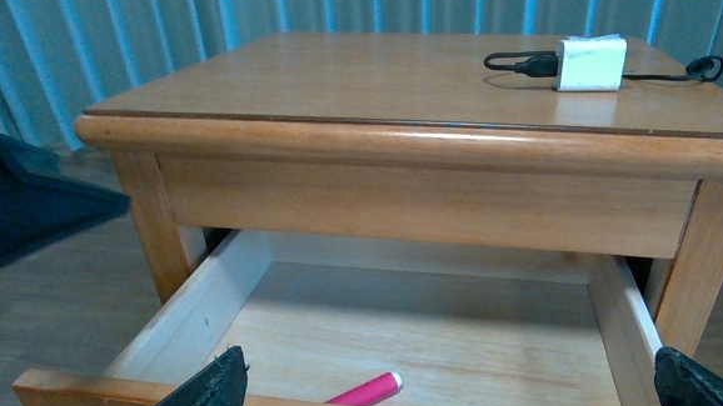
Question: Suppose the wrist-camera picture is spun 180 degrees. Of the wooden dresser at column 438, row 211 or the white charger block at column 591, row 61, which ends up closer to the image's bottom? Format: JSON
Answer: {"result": "the white charger block"}

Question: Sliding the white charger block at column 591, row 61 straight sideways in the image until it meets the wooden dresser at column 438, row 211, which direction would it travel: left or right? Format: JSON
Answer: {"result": "left"}

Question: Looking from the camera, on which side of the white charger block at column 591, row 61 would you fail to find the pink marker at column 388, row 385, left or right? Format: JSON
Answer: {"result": "right"}

